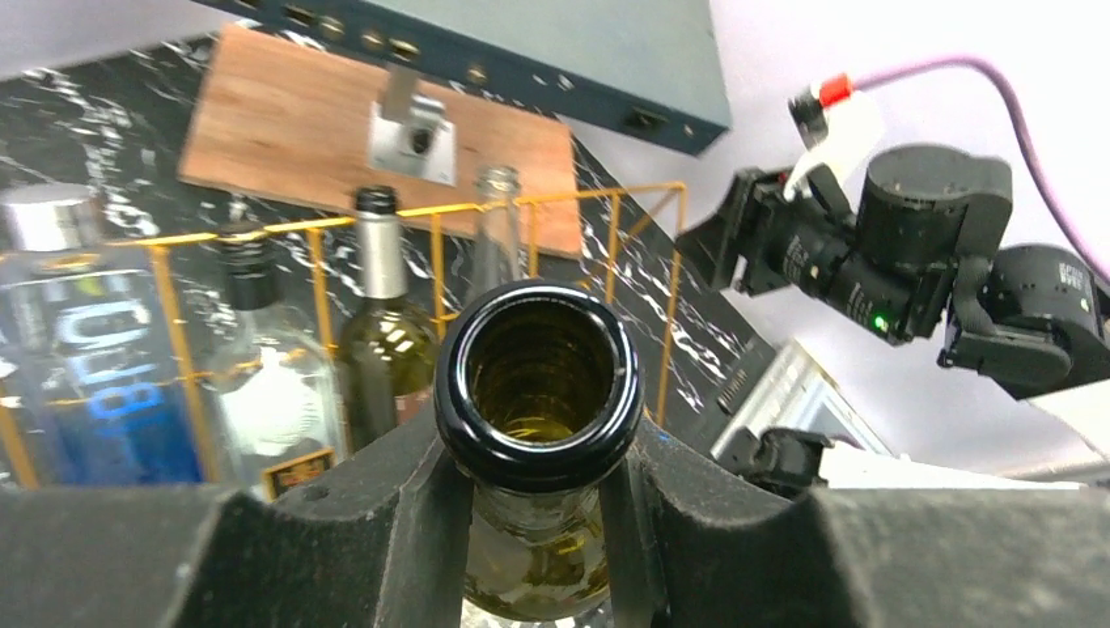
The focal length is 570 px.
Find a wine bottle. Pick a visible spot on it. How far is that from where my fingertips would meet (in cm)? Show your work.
Where the fingertips would meet: at (535, 387), depth ≈ 14.9 cm
Wine bottle: at (537, 395), depth ≈ 12.0 cm
Forward = object depth - fingertip depth = 12.0 - 14.9 = -2.9 cm
Right of the fingertips ≈ 0.1 cm
Down from the fingertips ≈ -0.2 cm
Total distance = √(forward² + right² + down²) = √((-2.9)² + 0.1² + (-0.2)²) = 2.9 cm
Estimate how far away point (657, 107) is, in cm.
41.5
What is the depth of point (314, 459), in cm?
36.2
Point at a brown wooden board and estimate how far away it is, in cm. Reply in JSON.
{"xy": [279, 131], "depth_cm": 60.0}
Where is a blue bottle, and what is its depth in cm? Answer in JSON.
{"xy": [102, 432], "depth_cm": 28.2}
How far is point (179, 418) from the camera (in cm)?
31.9
